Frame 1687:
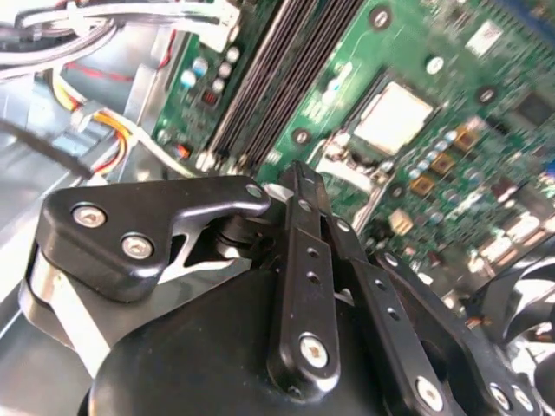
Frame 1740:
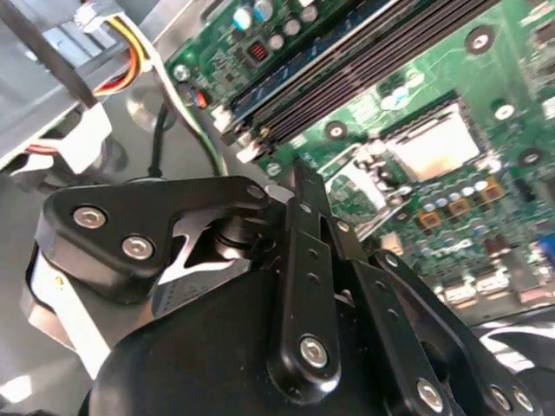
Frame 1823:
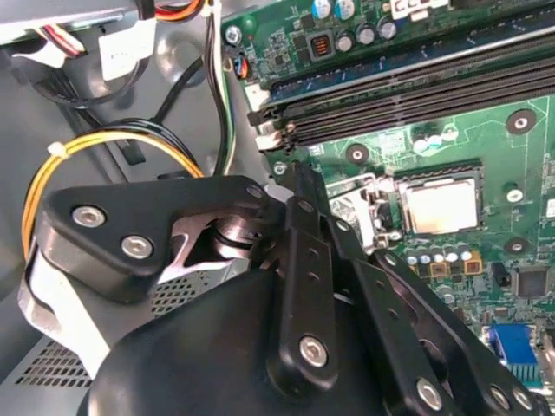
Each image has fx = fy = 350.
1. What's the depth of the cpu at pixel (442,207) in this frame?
Approx. 0.18 meters.
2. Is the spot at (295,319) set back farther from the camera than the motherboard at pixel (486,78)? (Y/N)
N.
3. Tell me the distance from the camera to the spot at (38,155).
Approx. 0.18 meters.
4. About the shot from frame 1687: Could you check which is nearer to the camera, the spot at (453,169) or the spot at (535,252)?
The spot at (535,252).
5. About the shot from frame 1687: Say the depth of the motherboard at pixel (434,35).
Approx. 0.17 meters.
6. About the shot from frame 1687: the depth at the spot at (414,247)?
Approx. 0.26 meters.
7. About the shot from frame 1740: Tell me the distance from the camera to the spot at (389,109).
Approx. 0.17 meters.
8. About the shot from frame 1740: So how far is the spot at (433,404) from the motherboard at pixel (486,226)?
Approx. 0.19 meters.
